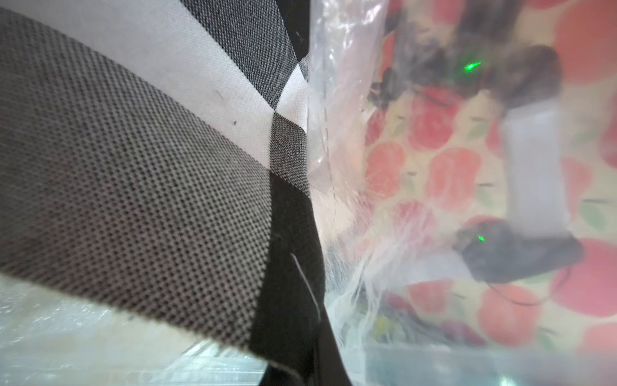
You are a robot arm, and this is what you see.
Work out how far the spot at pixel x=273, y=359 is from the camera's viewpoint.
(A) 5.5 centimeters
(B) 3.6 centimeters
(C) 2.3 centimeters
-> (A) 5.5 centimeters
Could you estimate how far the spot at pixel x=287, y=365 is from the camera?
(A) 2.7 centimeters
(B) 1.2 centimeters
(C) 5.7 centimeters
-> (C) 5.7 centimeters
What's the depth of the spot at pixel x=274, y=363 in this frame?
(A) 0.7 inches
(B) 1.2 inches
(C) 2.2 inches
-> (C) 2.2 inches
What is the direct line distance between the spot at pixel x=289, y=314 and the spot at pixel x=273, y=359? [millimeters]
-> 11 millimeters.
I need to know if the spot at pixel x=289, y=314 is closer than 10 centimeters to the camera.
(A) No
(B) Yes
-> (B) Yes
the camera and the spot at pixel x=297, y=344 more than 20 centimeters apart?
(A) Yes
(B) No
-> (B) No
